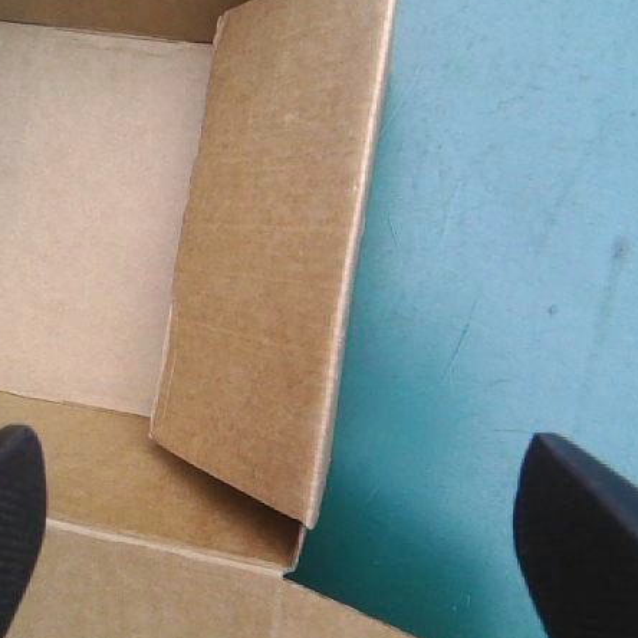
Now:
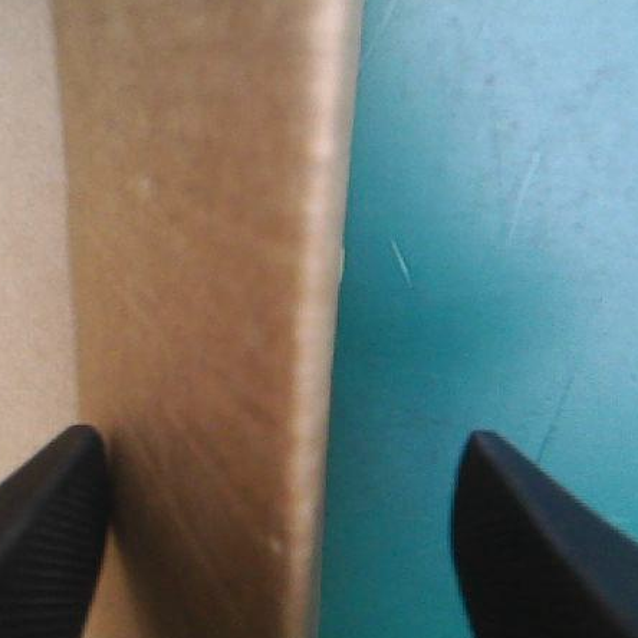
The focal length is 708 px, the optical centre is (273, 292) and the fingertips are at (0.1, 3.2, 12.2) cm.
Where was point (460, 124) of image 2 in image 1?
[426, 166]
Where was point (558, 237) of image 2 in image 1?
[470, 223]
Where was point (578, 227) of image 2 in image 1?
[479, 219]
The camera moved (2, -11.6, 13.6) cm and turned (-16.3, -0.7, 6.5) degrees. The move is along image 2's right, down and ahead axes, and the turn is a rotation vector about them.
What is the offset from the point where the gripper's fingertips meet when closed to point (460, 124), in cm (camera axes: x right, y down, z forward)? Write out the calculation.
In image 1: (426, 166)
Lens distortion: small
Corrected for the turn = (426, 166) rotated by (16.3, 0.7, -6.5) degrees = (422, -79)
Parallax in y = -79 - 124 = -203 px
Pixels from centre = -79 - 292 = -371 px
Depth = (focal length * move down - pixels from centre * move ahead) / parallax = (708 * (-11.6) - (-371) * 13.6) / (-203) = (-8212.8 - (-5045.6)) / (-203) = -3167.2 / (-203) = 15.6 cm
Right of the camera = (x - centre x) * depth / focal length = (460 - 273) * 15.6 / 708 = 4.1 cm
Down from the camera = (y - centre y) * depth / focal length = (124 - 292) * 15.6 / 708 = -3.7 cm
Offset = (right, down, depth) - fingertips = (4.1, -3.7, 15.6) - (0.1, 3.2, 12.2) = (4.0, -6.9, 3.4) cm
Would closing now pinch that exact spot? no
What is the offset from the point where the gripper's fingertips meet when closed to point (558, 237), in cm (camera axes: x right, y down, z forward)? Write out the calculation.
In image 1: (470, 223)
Lens distortion: small
Corrected for the turn = (470, 223) rotated by (16.3, 0.7, -6.5) degrees = (473, -18)
Parallax in y = -18 - 237 = -255 px
Pixels from centre = -18 - 292 = -310 px
Depth = (focal length * move down - pixels from centre * move ahead) / parallax = (708 * (-11.6) - (-310) * 13.6) / (-255) = (-8212.8 - (-4216)) / (-255) = -3996.8 / (-255) = 15.7 cm
Right of the camera = (x - centre x) * depth / focal length = (558 - 273) * 15.7 / 708 = 6.3 cm
Down from the camera = (y - centre y) * depth / focal length = (237 - 292) * 15.7 / 708 = -1.2 cm
Offset = (right, down, depth) - fingertips = (6.3, -1.2, 15.7) - (0.1, 3.2, 12.2) = (6.2, -4.4, 3.5) cm
Would closing now pinch that exact spot? no
